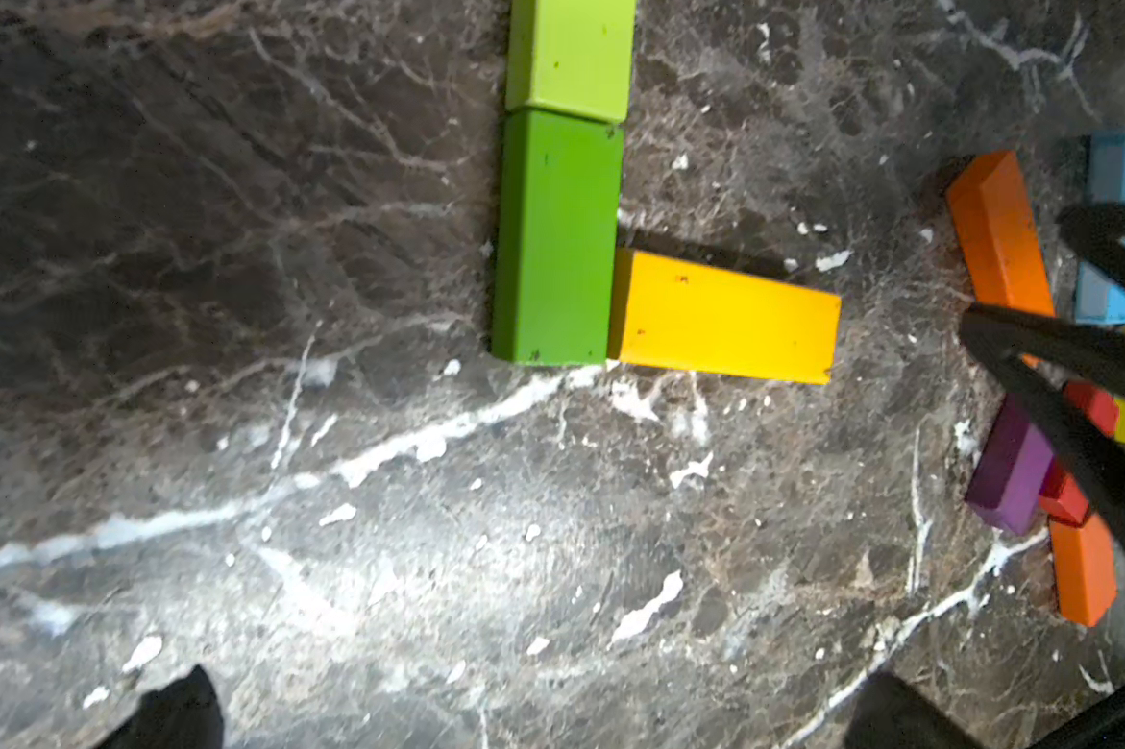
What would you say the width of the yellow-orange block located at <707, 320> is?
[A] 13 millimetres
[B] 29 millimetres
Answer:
B
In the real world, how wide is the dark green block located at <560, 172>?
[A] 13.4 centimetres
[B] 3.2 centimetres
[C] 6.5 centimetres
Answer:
B
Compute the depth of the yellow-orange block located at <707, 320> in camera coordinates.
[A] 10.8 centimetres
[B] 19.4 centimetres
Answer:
B
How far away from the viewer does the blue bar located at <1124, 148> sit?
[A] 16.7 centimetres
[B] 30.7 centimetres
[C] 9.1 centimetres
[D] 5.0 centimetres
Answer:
B
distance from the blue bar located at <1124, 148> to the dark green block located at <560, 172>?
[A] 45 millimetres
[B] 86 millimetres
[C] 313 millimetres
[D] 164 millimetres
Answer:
C
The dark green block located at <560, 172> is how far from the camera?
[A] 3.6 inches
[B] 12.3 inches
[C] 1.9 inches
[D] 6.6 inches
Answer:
D
